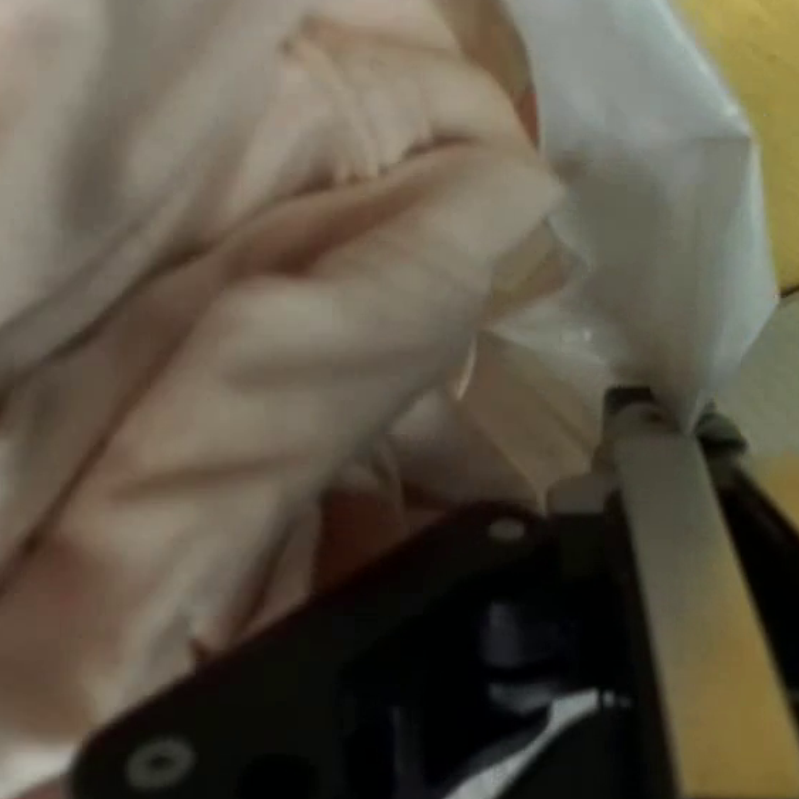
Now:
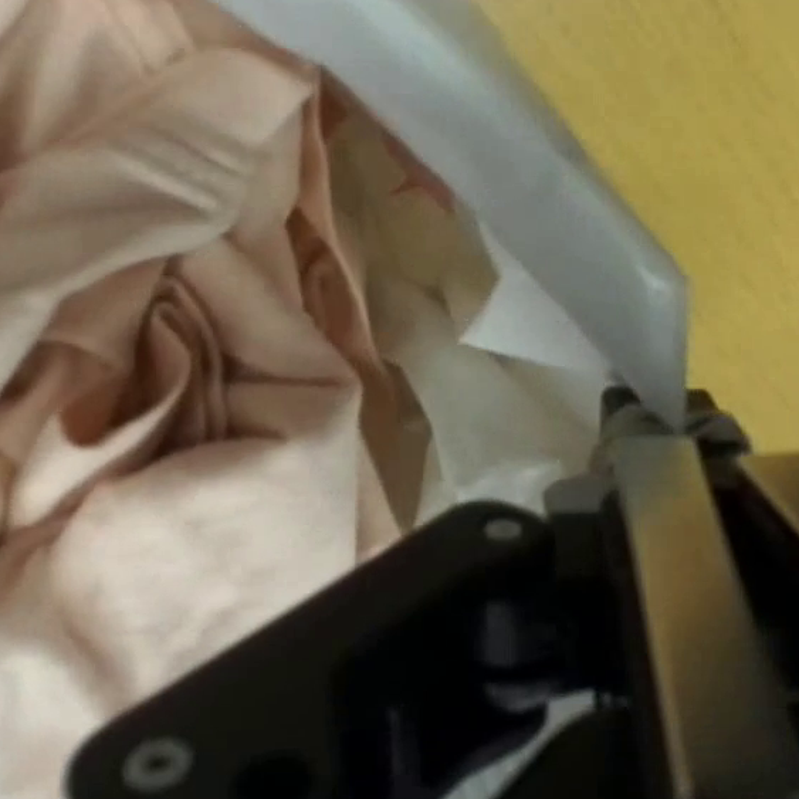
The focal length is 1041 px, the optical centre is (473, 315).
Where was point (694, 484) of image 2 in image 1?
on the gripper
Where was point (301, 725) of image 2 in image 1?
on the gripper
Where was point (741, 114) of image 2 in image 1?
out of view
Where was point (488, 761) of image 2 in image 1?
on the gripper
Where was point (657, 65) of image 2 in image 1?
out of view
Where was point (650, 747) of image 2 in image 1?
on the gripper
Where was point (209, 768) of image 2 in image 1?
on the gripper
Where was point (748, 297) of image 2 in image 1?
out of view
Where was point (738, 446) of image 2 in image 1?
on the gripper
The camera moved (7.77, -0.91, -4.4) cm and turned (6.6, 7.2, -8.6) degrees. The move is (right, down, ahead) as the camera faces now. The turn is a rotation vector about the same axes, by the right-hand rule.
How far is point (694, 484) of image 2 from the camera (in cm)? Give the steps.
Same point in image 1: it moves with the camera, so can't triangulate
Depth ≈ 12.6 cm
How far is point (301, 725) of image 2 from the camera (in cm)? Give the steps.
Same point in image 1: it moves with the camera, so can't triangulate
Depth ≈ 8.6 cm
